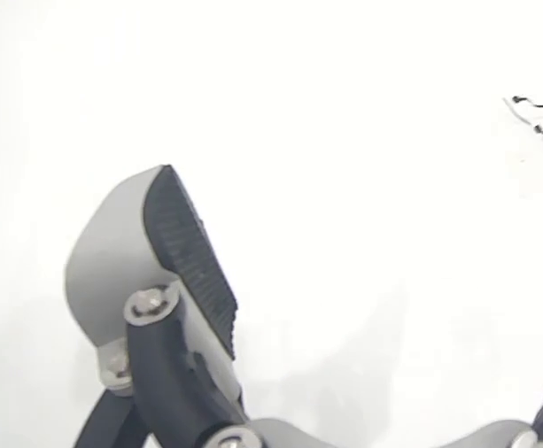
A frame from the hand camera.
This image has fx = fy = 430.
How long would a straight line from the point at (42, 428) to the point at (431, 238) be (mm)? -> approximately 206 mm
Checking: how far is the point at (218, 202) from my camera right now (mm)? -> approximately 251 mm
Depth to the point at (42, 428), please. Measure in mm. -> approximately 204 mm
